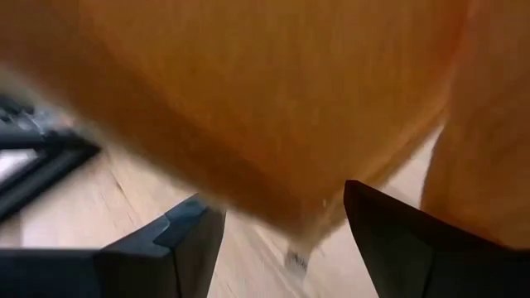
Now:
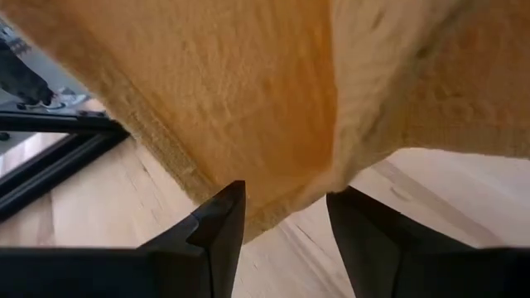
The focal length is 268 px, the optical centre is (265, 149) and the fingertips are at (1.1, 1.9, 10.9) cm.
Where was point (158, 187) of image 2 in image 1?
[132, 205]
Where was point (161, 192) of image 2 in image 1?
[134, 211]
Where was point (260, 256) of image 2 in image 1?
[236, 278]
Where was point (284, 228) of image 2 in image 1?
[262, 248]
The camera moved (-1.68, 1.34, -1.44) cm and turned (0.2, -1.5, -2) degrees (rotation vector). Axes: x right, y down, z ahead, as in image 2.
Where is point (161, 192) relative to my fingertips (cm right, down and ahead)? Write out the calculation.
Same point in image 1: (134, 211)
Lens distortion: small
With the camera's turn undone = (134, 211) rotated by (-0.2, 1.5, 2) degrees = (140, 207)
Parallax in x = 140 - 161 = -21 px
Pixels from centre = 140 - 265 = -125 px
Depth = (focal length * move right - pixels from centre * move ahead) / parallax = (268 * (-1.68) - (-125) * (-1.44)) / (-21) = (-450.24 - 180) / (-21) = -630.24 / (-21) = 30.0 cm
Right of the camera ~ -11.8 cm
Down from the camera ~ 4.8 cm
From the fingertips = (right, down, depth) - fingertips = (-11.8, 4.8, 30.0) - (1.1, 1.9, 10.9) = (-12.9, 2.9, 19.1) cm
Would the fingertips close on that exact spot? no
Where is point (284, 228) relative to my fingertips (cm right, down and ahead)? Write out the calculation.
Same point in image 1: (262, 248)
Lens distortion: small
With the camera's turn undone = (262, 248) rotated by (-0.2, 1.5, 2) degrees = (266, 249)
Parallax in y = 249 - 228 = 21 px
Pixels from centre = 249 - 149 = 100 px
Depth = (focal length * move down - pixels from centre * move ahead) / parallax = (268 * 1.34 - 100 * (-1.44)) / 21 = (359.12 - (-144)) / 21 = 503.12 / 21 = 24.0 cm
Right of the camera = (x - centre x) * depth / focal length = (284 - 265) * 24.0 / 268 = 1.7 cm
Down from the camera = (y - centre y) * depth / focal length = (228 - 149) * 24.0 / 268 = 7.1 cm
From the fingertips = (right, down, depth) - fingertips = (1.7, 7.1, 24.0) - (1.1, 1.9, 10.9) = (0.6, 5.2, 13.1) cm
Would the fingertips close on that exact spot? no
